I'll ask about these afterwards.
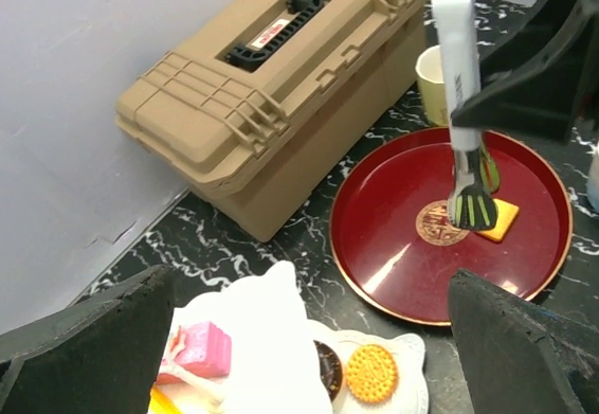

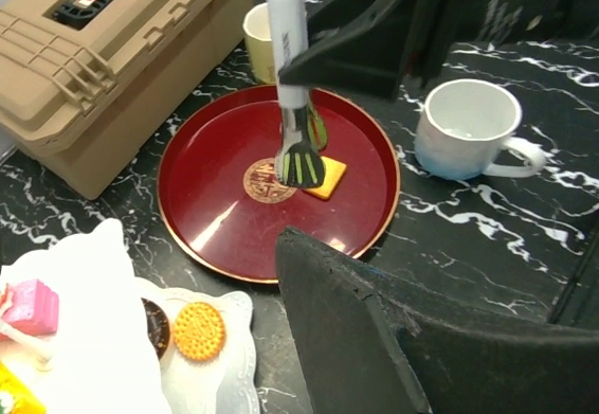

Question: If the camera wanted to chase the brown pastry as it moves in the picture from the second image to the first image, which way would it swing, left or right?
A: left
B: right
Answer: B: right

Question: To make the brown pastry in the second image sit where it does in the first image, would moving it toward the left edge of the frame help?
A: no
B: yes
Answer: A: no

